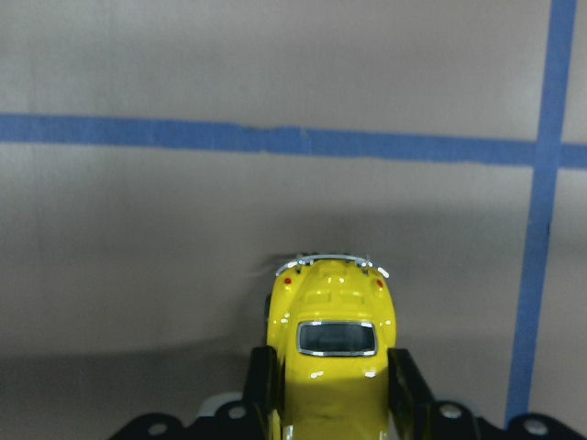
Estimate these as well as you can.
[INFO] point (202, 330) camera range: 167mm
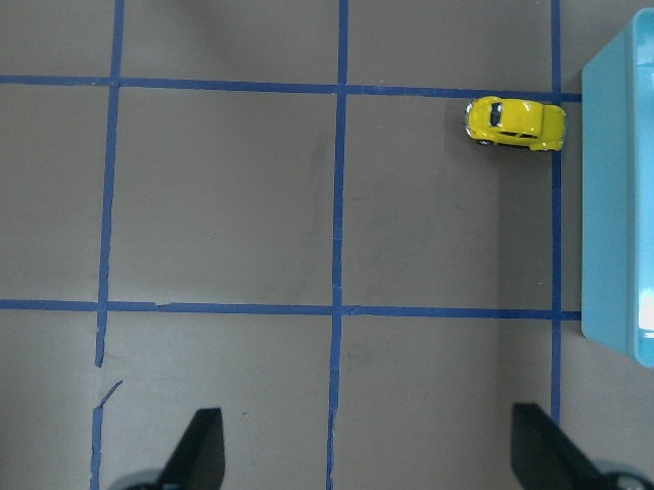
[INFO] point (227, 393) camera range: 499mm
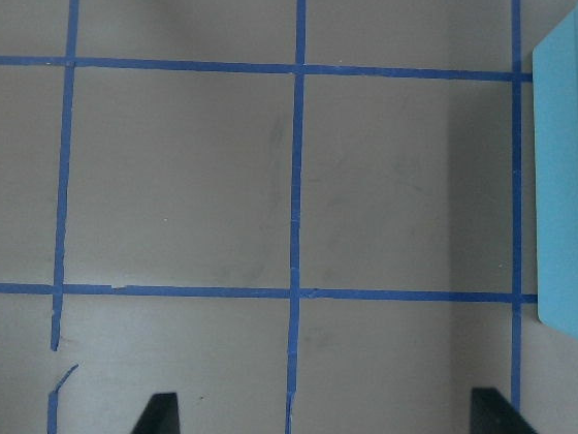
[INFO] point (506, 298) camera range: 512mm
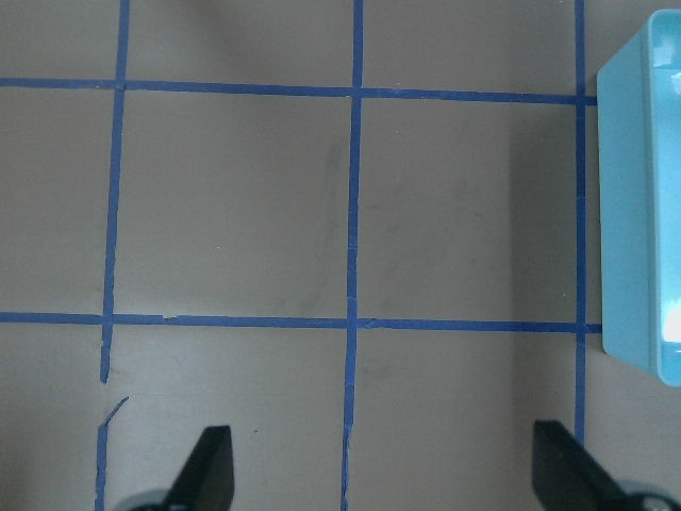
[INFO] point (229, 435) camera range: 144mm
